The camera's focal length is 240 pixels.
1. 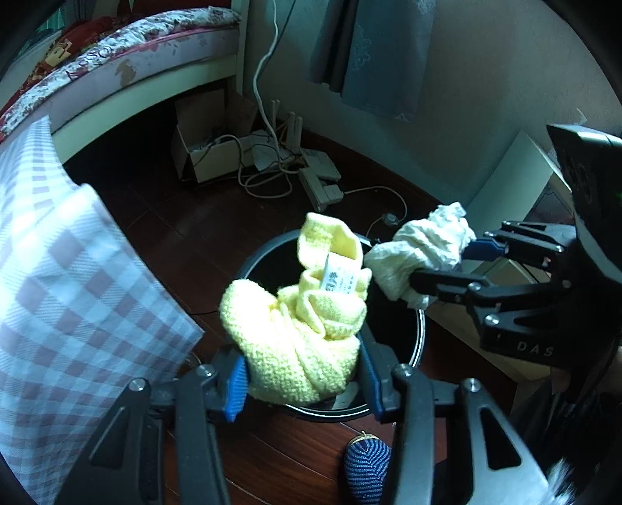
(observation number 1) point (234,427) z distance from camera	0.37 m
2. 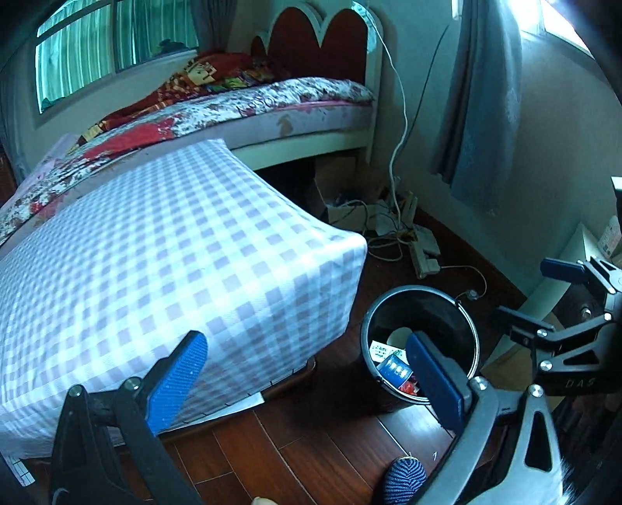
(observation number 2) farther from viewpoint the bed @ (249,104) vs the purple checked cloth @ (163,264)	The bed
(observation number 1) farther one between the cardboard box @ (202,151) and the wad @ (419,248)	The cardboard box
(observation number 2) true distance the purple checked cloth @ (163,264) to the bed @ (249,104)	0.62 m
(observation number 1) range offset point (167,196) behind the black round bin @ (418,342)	0.38 m
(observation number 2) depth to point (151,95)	1.05 m
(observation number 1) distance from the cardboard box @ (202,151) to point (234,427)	0.70 m
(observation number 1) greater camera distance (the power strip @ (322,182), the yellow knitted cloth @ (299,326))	The power strip
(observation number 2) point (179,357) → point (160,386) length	0.02 m
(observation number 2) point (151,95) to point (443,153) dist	1.74 m
